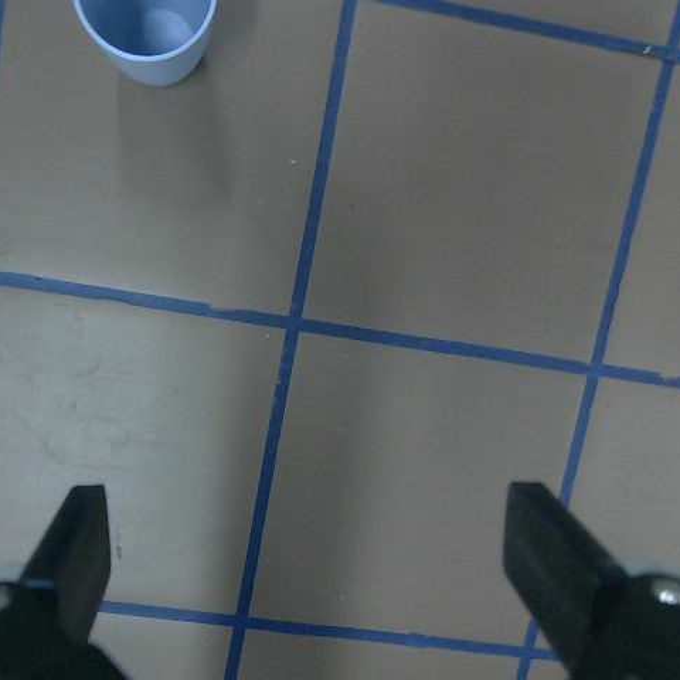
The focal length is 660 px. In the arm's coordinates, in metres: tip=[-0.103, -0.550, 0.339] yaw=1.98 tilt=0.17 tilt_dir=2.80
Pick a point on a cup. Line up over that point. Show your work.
Cup: pixel (153, 38)
Where the gripper would land: (233, 352)
Error right in the picture ≈ -0.052 m
Error up in the picture ≈ 0.222 m
Picture right, in the arm's axes = (cos(yaw), sin(yaw)) = (cos(1.98), sin(1.98)) = (-0.398, 0.917)
Picture up, in the arm's axes = (-sin(yaw), cos(yaw)) = (-0.917, -0.398)
Move = error right * picture right + error up * picture up = -0.052 * (-0.398, 0.917) + 0.222 * (-0.917, -0.398) = (-0.183, -0.136) m
Goal = tip + move = (-0.103, -0.550) + (-0.183, -0.136) = (-0.286, -0.686) m
Length of the move = sqrt((-0.183)^2 + (-0.136)^2) = 0.228 m
Lined up before the move (within 0.02 m)? 0.228 >= 0.02, so no
